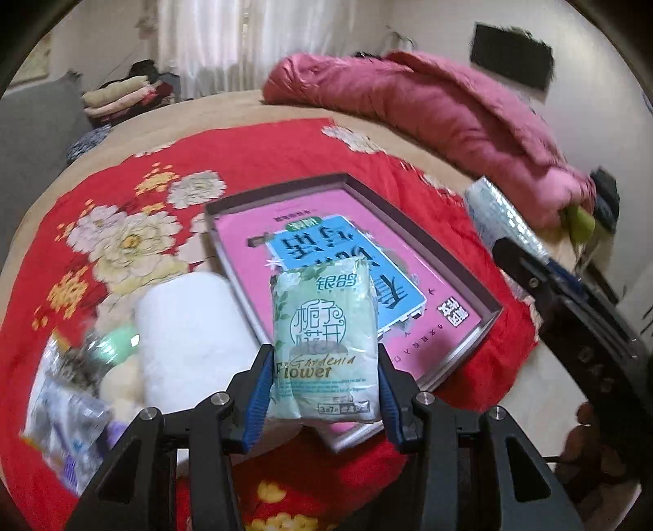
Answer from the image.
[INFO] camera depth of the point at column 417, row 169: 48 cm
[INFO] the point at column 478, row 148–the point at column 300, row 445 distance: 69 cm
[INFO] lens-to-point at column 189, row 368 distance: 12 cm
